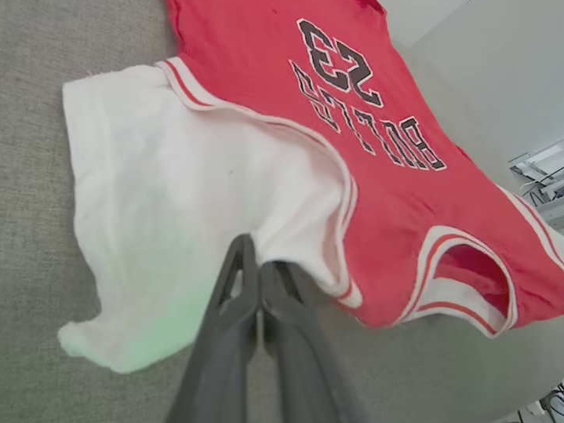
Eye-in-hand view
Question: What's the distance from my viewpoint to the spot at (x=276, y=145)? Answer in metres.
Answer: 0.169 metres

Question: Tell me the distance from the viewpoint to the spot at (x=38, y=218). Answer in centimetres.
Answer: 15.3 centimetres

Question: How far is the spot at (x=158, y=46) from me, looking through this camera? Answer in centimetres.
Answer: 21.7 centimetres

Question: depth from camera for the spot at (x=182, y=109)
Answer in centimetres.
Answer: 17.8 centimetres

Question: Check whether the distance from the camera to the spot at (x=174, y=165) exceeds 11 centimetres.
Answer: yes

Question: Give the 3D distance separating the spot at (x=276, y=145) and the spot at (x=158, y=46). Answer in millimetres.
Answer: 108 millimetres

